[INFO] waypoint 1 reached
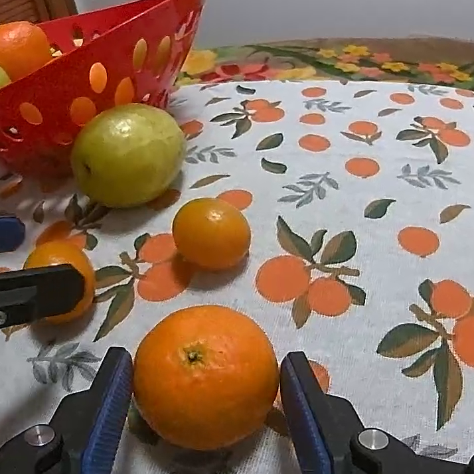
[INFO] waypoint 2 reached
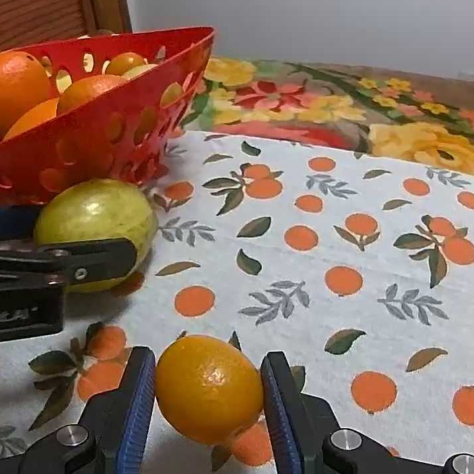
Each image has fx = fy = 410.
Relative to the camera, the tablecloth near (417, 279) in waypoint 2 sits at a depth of 21 centimetres.
